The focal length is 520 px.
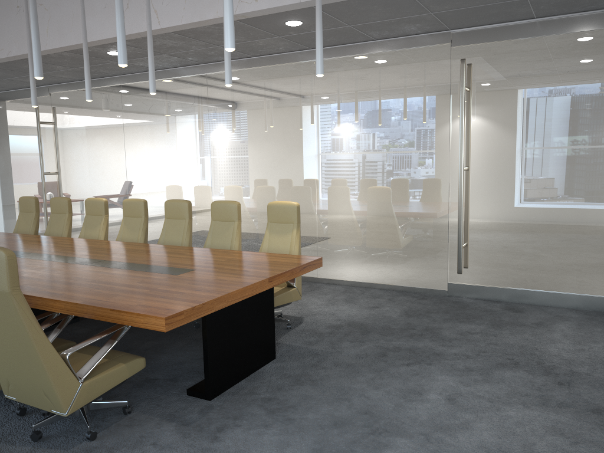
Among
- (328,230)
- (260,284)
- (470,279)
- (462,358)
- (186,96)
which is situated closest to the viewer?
(260,284)

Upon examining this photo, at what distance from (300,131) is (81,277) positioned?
168 inches

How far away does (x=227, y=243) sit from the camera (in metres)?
6.55

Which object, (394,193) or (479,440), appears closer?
(479,440)

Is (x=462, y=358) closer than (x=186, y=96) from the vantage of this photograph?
Yes

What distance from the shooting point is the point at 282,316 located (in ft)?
20.5

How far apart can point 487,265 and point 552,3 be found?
3194 millimetres

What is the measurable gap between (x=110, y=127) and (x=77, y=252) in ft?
15.0

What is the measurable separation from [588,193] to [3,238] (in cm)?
769

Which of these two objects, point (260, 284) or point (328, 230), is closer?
point (260, 284)

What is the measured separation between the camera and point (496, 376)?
4.53 metres

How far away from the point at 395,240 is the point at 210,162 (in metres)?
3.46

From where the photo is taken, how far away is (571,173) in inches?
248

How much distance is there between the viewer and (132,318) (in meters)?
3.55

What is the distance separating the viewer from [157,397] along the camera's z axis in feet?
14.0

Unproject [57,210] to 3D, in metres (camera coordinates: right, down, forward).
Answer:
(-3.82, -0.24, 8.17)

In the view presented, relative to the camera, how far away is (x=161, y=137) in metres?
9.31

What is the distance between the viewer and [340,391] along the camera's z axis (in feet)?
14.1

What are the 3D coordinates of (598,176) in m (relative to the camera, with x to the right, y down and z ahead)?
(3.50, -0.59, 6.17)

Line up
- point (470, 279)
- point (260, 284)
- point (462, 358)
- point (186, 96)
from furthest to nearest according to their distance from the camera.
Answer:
point (186, 96) → point (470, 279) → point (462, 358) → point (260, 284)

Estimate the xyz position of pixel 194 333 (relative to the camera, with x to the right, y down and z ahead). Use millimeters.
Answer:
(-1194, 1194, 5835)

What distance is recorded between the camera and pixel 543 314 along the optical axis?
6265mm

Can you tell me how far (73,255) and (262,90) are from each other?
390 centimetres
